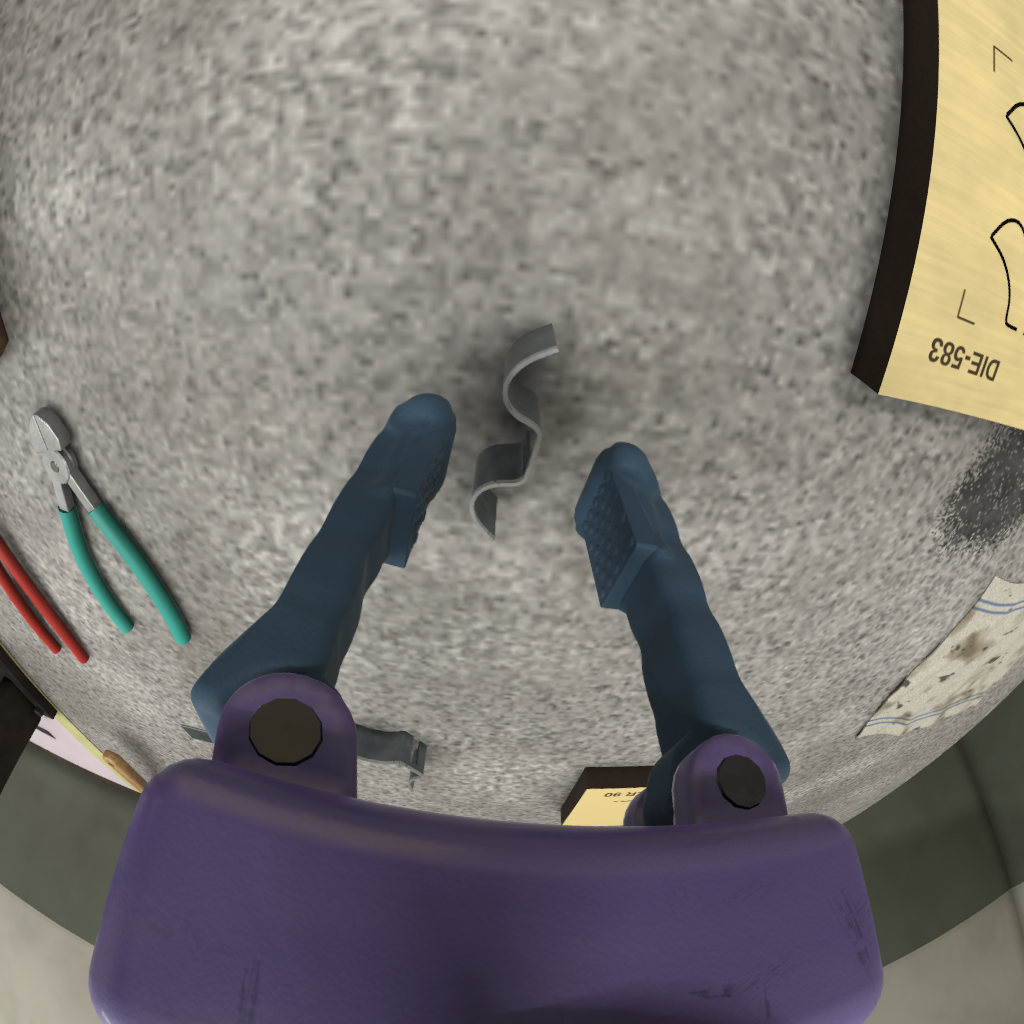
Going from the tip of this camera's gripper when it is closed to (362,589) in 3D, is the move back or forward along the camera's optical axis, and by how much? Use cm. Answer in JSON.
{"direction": "back", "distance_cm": 5.0}

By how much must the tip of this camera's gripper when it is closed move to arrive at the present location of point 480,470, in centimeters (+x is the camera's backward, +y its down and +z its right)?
(-2.0, 0.0, -1.2)

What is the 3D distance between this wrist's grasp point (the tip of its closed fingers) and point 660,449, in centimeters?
5.8

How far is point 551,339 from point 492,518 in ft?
0.212

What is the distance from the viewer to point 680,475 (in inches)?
6.70

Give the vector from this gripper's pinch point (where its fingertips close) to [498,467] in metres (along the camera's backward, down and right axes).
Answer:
(-0.017, -0.001, -0.006)

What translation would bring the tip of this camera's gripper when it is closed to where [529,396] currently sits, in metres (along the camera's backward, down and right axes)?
(-0.011, -0.022, 0.003)

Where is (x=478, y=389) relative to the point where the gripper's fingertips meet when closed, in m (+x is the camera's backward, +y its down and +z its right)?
(-0.017, -0.026, -0.012)

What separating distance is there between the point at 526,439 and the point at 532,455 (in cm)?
1.8

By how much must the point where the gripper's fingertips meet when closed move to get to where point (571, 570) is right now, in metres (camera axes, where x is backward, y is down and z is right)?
(-0.064, 0.037, 0.022)

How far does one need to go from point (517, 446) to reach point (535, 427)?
29 millimetres

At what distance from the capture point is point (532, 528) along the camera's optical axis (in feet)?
0.610

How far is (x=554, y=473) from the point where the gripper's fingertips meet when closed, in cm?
3.8

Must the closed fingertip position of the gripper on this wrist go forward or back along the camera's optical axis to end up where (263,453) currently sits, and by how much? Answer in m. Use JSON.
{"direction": "forward", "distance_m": 0.031}

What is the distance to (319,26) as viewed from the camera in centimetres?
8.0

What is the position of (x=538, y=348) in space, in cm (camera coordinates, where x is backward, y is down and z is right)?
(-12.4, -4.3, 0.7)

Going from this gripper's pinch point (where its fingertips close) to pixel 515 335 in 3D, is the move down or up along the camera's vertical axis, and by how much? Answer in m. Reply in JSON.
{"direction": "up", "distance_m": 0.040}

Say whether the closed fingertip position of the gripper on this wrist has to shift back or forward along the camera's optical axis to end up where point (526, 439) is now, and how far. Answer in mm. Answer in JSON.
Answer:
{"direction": "forward", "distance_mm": 20}

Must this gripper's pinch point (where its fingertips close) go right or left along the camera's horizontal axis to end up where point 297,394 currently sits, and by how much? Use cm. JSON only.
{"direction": "left", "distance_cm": 7.4}

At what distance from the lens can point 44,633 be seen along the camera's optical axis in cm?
25.1
